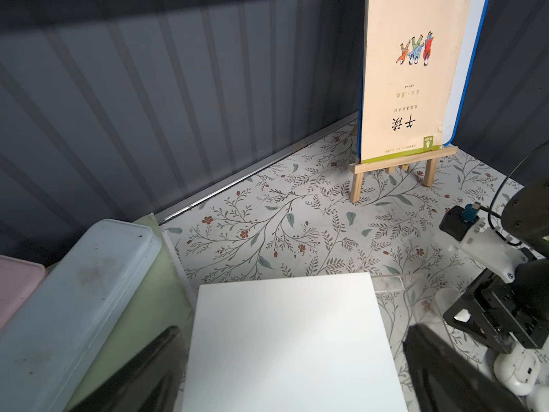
Relative to the camera, the surface at (237, 336) sits at a depth of 195 millimeters.
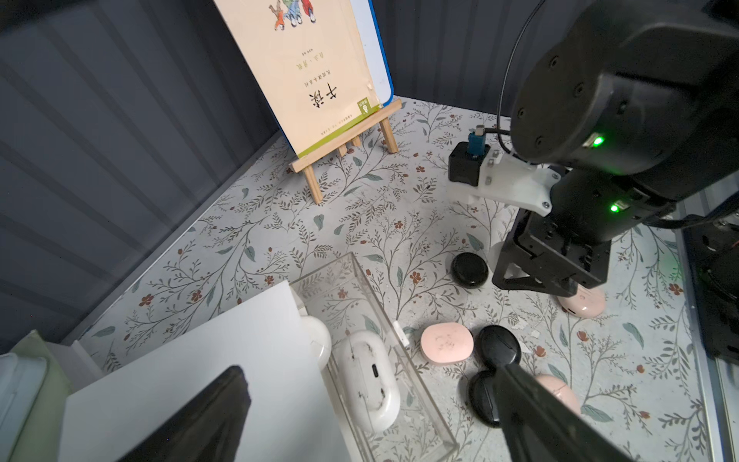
Relative to the camera, the surface at (71, 74) sits at a depth of 308 millimeters.
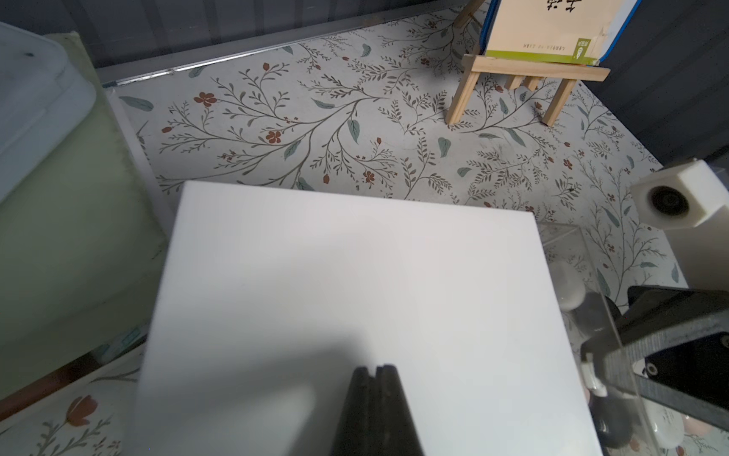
Relative to the camera, the surface at (482, 135) sits at a depth of 383 millimeters.
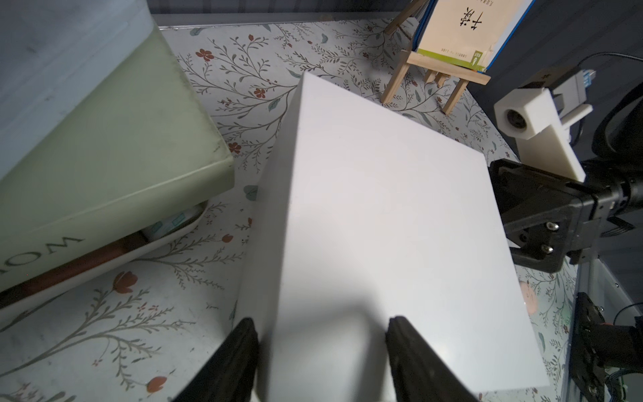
Relative to the camera, the surface at (398, 250) sits at a depth of 115 millimeters.
